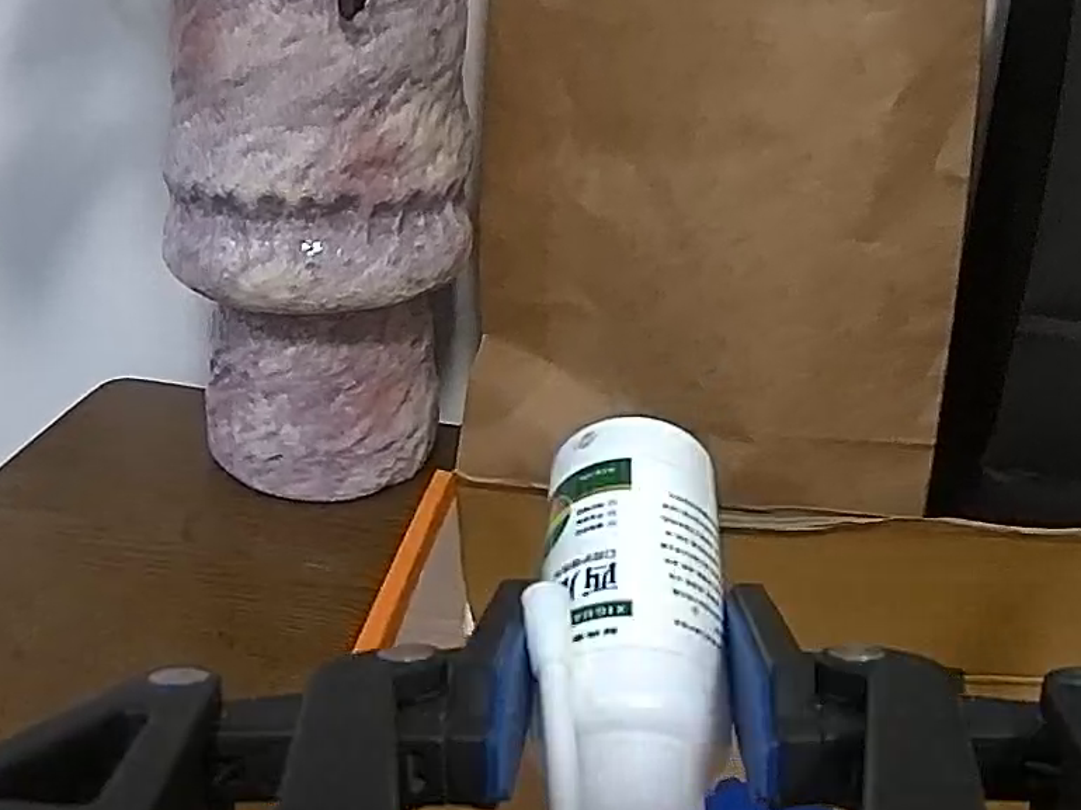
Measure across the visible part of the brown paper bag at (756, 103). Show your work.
Physical size ~ 20.4 cm
Edge pixels: (484, 78), (972, 124)
Apparent size = sqrt((972 - 484)**2 + (124 - 78)**2) = 490 px
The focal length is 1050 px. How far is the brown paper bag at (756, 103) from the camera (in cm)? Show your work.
Depth = focal length * physical size / apparent size = 1050 * 20.4 / 490 = 43.7 cm
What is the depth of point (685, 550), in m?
0.147
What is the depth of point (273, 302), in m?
0.386
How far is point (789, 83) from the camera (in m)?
0.399
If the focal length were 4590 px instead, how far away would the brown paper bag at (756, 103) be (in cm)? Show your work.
Depth = focal length * physical size / apparent size = 4590 * 20.4 / 490 = 191.1 cm
